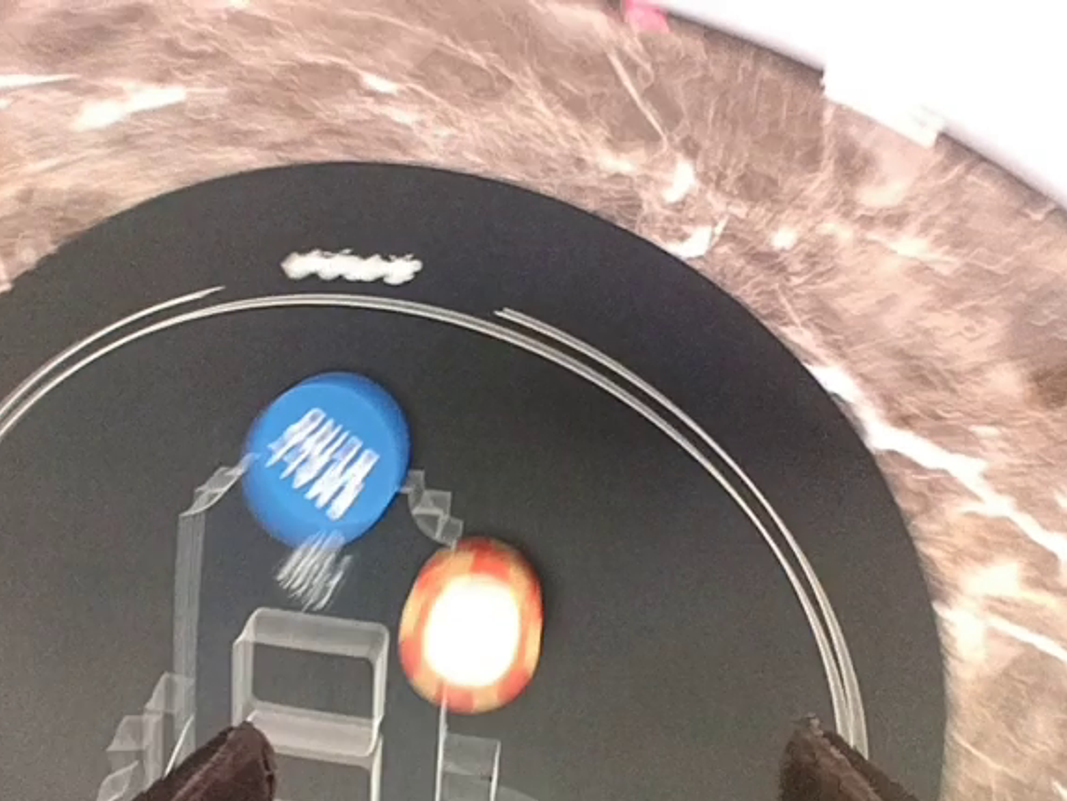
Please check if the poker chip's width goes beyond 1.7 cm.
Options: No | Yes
Yes
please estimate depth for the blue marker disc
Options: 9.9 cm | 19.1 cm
19.1 cm
